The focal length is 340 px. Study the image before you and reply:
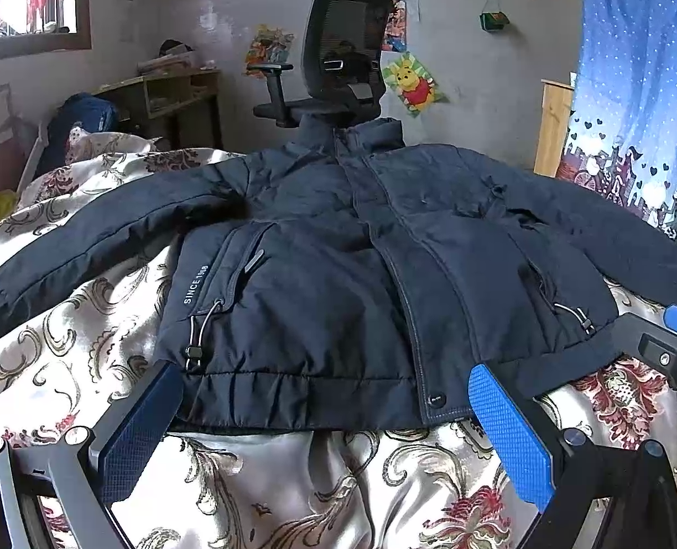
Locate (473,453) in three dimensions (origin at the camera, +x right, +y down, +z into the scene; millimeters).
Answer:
(105, 139, 221)

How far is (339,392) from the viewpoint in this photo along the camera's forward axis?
23.2 cm

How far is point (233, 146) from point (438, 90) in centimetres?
135.4

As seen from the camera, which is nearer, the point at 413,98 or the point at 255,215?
the point at 255,215

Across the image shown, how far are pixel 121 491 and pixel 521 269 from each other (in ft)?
1.214

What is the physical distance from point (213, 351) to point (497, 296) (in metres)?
0.250

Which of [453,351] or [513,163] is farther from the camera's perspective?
[513,163]

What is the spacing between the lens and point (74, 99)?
698 mm

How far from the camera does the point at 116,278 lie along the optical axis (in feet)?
1.054

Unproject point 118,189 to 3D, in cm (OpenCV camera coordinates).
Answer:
(-33.1, -12.8, 42.2)

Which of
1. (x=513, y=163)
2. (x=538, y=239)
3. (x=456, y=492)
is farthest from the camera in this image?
(x=513, y=163)

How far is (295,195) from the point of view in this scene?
52.8cm

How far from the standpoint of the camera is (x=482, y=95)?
6.166 feet

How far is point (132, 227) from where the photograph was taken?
34.2 cm

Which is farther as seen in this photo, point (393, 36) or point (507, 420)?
point (393, 36)

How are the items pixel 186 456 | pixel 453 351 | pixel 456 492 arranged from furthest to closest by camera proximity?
1. pixel 453 351
2. pixel 456 492
3. pixel 186 456

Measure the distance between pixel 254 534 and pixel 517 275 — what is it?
1.047 feet

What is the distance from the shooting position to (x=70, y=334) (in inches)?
9.41

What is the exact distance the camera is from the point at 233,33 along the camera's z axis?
155.1cm

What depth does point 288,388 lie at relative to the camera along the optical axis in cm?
21.8

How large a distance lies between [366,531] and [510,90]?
2.485 metres

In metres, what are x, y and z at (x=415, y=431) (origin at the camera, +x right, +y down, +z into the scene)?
(0.061, 0.123, 0.242)

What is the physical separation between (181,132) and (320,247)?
200.8 cm
